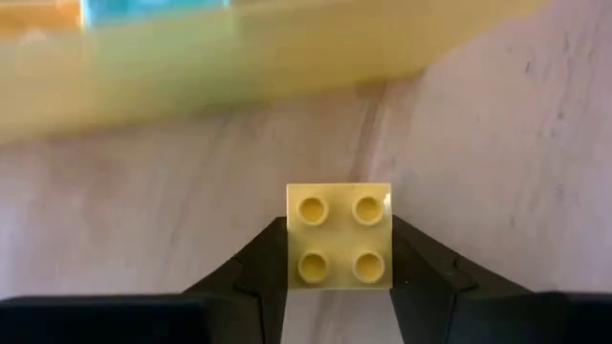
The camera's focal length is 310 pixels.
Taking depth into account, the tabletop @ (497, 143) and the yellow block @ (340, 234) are 7.0 cm apart.
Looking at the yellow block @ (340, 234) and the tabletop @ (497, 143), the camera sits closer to the yellow block.
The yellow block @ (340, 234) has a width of 3.1 cm.
